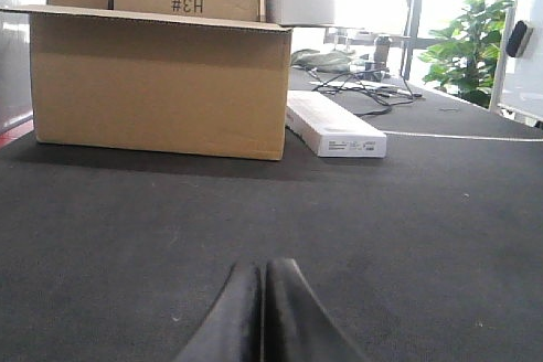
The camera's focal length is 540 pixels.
As far as I can tell, the large cardboard box at (123,80) is 94.4 cm from the camera.
At full length, the large cardboard box at (123,80) measures close to 44.0 cm.
